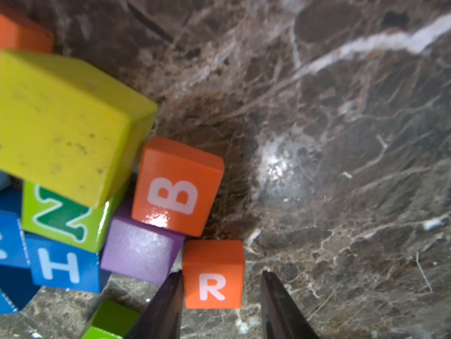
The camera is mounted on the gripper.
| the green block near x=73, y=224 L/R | Left. |
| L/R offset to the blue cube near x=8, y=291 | Left 10.6 cm. |
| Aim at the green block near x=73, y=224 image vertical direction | Up. |
